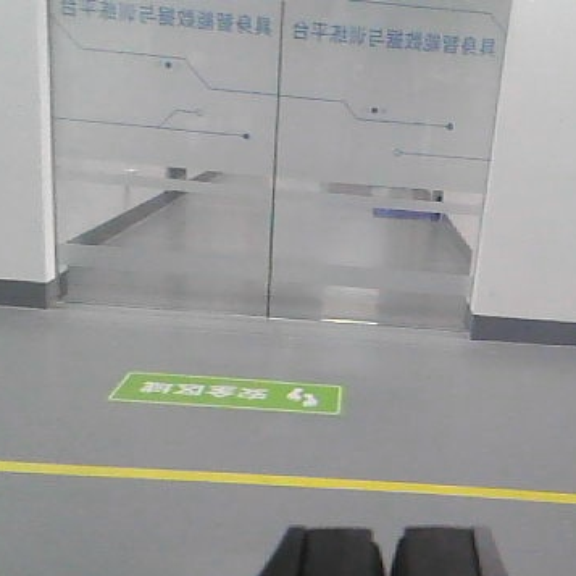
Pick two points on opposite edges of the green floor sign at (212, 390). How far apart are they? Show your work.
Real size ≈ 74.1 cm
Endpoints: (119, 385), (341, 399)
Apparent size = √((341 − 119)² + (399 − 385)²) = 222 px
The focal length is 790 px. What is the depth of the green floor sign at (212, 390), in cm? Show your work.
Distance = focal length × real size / apparent size = 790 × 74.1 / 222 = 263.7 cm
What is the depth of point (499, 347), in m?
3.381
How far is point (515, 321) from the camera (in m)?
3.500
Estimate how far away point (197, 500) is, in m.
1.964
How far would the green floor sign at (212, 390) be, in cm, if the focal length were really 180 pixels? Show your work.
Distance = focal length × real size / apparent size = 180 × 74.1 / 222 = 60.1 cm
